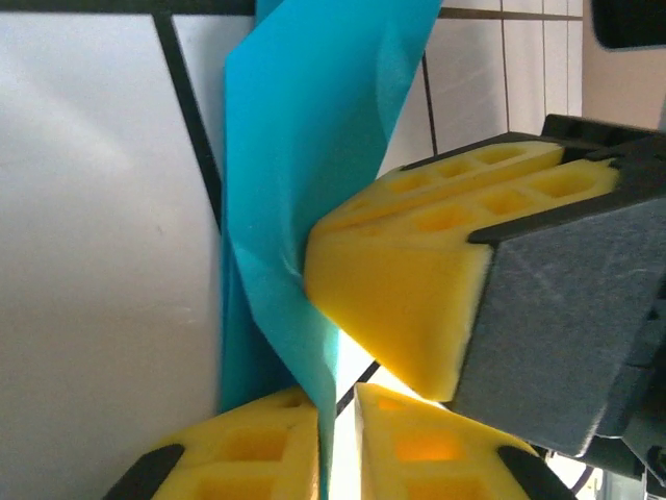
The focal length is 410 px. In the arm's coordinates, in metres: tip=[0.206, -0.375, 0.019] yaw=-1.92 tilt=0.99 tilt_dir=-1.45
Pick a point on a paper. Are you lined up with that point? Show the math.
Paper: at (317, 80)
Where the gripper would land if it went straight down: (331, 400)
Offset right in the picture ≈ -0.002 m
Offset up in the picture ≈ 0.072 m
Picture right, in the arm's axes = (cos(yaw), sin(yaw)) = (cos(-1.92), sin(-1.92)) = (-0.342, -0.940)
Picture up, in the arm's axes = (-sin(yaw), cos(yaw)) = (0.940, -0.342)
Move = offset right × picture right + offset up × picture up = -0.002 × (-0.342, -0.940) + 0.072 × (0.940, -0.342) = (0.068, -0.023) m
New position = tip + move = (0.206, -0.375) + (0.068, -0.023) = (0.274, -0.398) m
Length of the move = √(0.068² + (-0.023)²) = 0.072 m
Lined up (within 0.02 m)? 0.072 ≥ 0.02, so no
